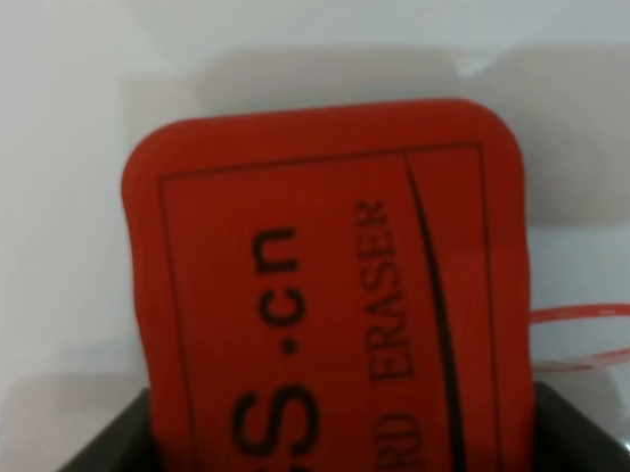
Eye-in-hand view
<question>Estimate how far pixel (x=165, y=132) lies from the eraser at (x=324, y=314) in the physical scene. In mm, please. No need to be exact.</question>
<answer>32 mm</answer>
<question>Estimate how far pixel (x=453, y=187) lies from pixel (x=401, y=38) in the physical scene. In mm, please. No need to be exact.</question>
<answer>28 mm</answer>
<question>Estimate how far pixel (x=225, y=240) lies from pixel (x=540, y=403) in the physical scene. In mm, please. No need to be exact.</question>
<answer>53 mm</answer>
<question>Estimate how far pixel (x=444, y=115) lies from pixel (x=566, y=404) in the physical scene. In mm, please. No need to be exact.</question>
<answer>47 mm</answer>
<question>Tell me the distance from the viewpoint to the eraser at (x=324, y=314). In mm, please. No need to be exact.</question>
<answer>95 mm</answer>
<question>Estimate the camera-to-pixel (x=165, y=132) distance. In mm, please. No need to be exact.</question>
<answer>93 mm</answer>
